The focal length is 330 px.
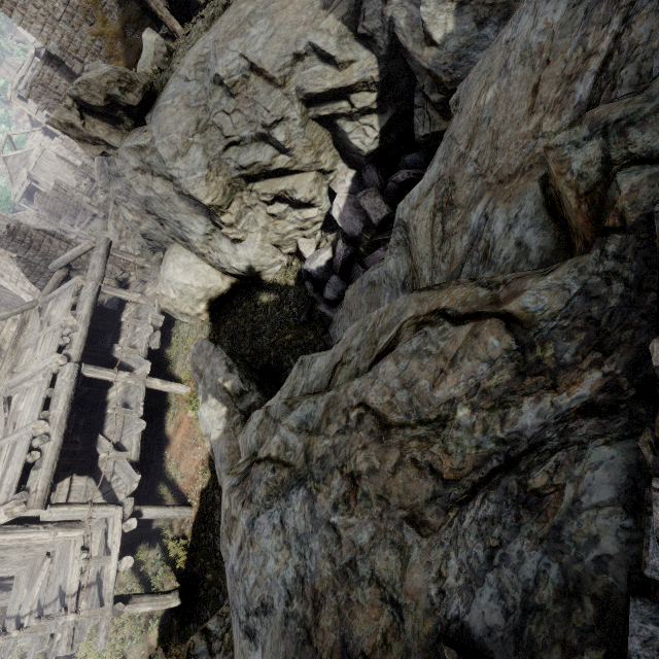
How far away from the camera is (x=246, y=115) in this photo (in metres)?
9.39

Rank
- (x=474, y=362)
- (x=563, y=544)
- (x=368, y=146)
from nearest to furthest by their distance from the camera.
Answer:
(x=563, y=544)
(x=474, y=362)
(x=368, y=146)

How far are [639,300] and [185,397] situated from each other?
14.9m

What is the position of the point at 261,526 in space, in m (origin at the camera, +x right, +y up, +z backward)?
(-0.49, -1.41, -2.36)

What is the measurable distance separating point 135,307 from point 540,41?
16.6 meters

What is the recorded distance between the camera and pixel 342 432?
214 centimetres

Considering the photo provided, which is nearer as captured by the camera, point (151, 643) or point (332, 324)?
point (332, 324)

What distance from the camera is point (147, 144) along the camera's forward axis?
1073 centimetres

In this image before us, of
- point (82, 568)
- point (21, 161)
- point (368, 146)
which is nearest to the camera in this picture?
point (368, 146)

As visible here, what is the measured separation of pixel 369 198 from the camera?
8.75 meters

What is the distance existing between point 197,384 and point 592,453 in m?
9.65

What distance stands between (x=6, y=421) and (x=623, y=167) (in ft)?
49.6

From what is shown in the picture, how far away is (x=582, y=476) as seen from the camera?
137cm

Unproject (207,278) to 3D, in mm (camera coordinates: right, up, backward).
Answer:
(-5092, 2127, -13750)

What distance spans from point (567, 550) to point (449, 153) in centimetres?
390

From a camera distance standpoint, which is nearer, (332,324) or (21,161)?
(332,324)

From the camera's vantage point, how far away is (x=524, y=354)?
169 centimetres

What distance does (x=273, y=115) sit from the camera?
8.89 m

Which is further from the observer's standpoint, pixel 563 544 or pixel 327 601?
pixel 327 601

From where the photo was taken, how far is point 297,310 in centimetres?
1134

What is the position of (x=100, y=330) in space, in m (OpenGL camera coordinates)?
(-10.63, -0.02, -15.29)

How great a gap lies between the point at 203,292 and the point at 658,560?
14521 millimetres

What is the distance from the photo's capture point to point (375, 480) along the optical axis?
190cm
